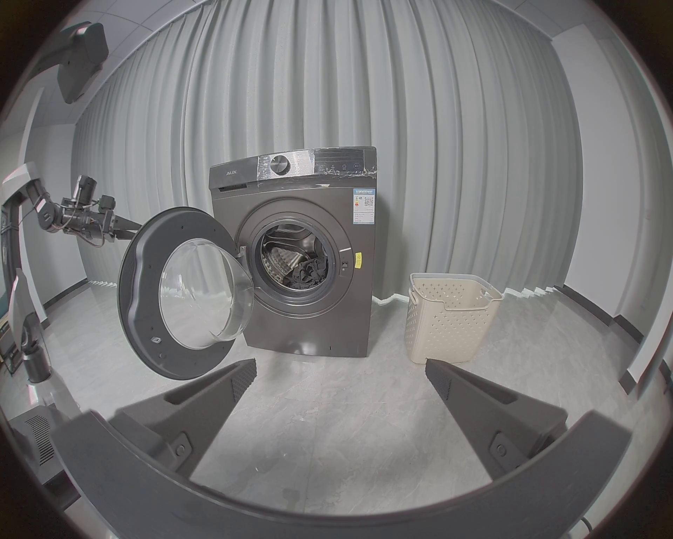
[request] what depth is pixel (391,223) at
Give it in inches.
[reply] 42.3in
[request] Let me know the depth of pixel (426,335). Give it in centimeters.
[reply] 66.1cm
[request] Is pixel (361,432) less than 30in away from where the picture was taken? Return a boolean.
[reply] True
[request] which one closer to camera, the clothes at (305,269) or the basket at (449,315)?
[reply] The basket
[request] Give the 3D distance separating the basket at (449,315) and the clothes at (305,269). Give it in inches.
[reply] 24.6in
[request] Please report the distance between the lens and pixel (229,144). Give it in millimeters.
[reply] 907mm
